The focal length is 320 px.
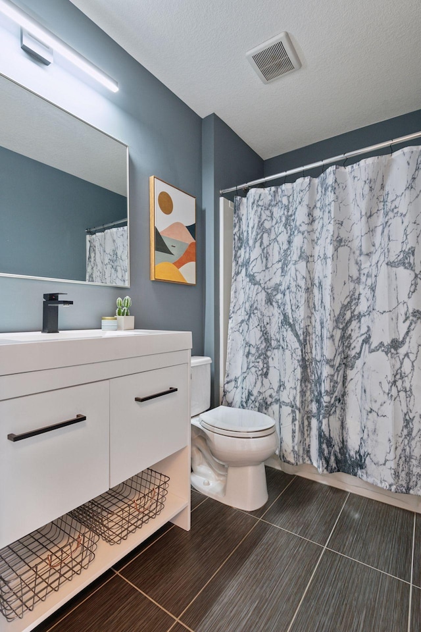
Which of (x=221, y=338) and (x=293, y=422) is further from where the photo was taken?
(x=221, y=338)

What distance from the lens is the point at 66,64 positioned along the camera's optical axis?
1.48 metres

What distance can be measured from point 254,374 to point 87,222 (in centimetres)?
140

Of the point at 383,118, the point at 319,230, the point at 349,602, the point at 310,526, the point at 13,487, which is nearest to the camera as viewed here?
the point at 13,487

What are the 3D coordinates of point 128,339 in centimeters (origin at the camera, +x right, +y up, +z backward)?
(-31, -9, -119)

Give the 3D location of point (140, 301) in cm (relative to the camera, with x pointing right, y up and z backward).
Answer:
(-41, 8, -188)

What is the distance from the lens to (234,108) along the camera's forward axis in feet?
7.41

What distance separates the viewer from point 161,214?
1.97 metres

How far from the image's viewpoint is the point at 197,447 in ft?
6.63

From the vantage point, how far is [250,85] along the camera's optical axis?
6.68ft

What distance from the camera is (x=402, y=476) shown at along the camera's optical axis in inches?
65.9

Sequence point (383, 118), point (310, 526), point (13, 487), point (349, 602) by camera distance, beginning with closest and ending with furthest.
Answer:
point (13, 487) < point (349, 602) < point (310, 526) < point (383, 118)

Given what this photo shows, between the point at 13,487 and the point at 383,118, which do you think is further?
the point at 383,118

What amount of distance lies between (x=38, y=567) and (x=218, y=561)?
0.68 meters

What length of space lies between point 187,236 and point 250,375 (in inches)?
41.6

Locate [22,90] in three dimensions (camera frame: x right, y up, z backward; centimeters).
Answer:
(-78, 94, -133)

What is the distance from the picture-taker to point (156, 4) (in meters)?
1.52

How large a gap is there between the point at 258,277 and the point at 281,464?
127 centimetres

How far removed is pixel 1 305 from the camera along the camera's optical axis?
1.27 meters

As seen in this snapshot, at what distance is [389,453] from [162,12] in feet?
8.28

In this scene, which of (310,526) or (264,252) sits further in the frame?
(264,252)

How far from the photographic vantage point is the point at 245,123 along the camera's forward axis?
2432mm

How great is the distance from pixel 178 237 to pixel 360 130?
1.73 metres
